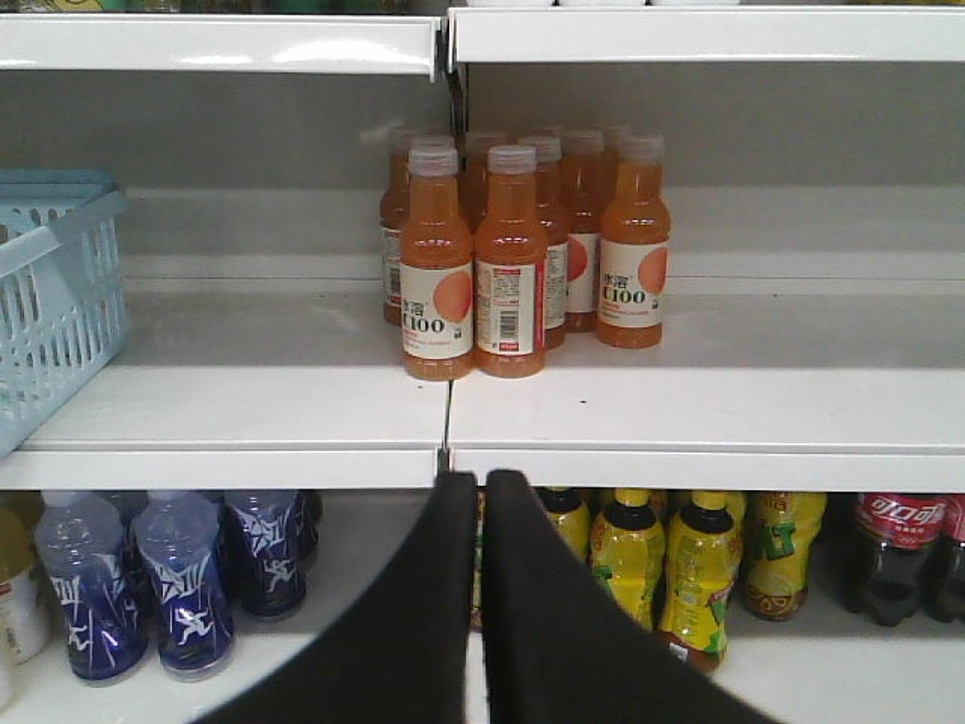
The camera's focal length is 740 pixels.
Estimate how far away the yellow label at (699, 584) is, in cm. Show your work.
Actual size: about 5.4 cm
Endpoints: (668, 580), (729, 588)
Size in the image = sqrt((729 - 668)^2 + (588 - 580)^2) = 62 px
Depth = focal length * actual size / size in the image = 740 * 5.4 / 62 = 64.5 cm
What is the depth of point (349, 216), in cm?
84.3
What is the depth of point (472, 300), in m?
0.66
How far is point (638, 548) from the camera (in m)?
0.67
